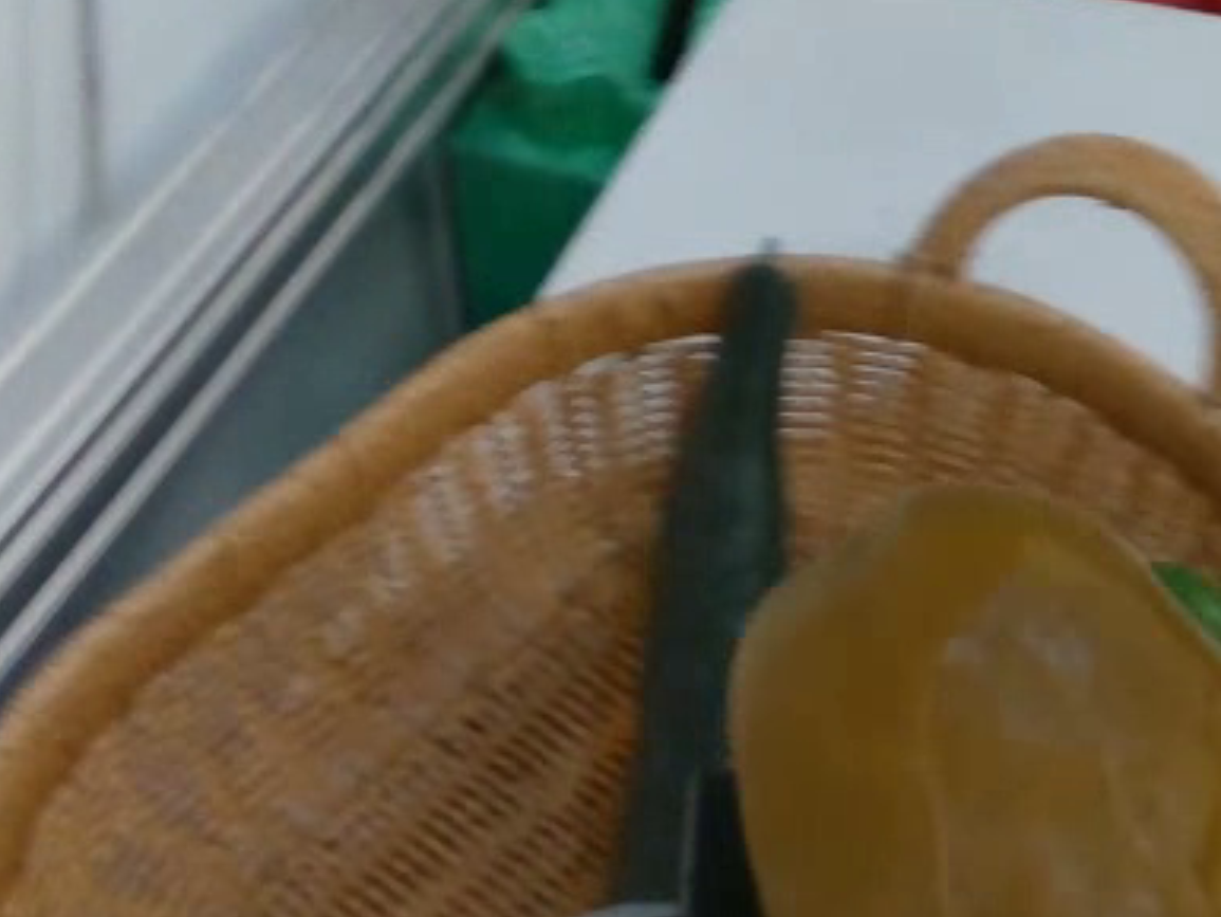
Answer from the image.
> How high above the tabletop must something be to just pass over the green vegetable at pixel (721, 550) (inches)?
4.3
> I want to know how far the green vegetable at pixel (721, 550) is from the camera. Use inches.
18.3
